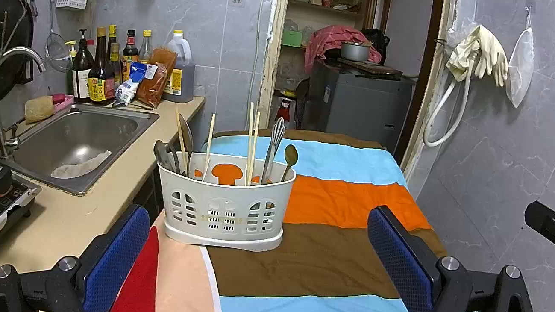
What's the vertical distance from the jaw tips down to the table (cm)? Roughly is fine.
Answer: 23 centimetres
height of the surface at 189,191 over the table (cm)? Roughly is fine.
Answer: 10 centimetres
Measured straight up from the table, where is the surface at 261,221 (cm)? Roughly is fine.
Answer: 6 centimetres
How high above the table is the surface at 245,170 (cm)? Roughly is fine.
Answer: 10 centimetres
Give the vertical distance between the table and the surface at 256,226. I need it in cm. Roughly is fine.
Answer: 5 centimetres
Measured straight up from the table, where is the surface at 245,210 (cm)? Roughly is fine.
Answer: 8 centimetres
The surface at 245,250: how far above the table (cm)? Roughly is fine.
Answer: 0 centimetres
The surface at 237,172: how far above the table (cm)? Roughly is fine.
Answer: 9 centimetres
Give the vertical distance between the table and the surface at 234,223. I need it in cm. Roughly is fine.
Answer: 5 centimetres
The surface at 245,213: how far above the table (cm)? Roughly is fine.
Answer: 8 centimetres
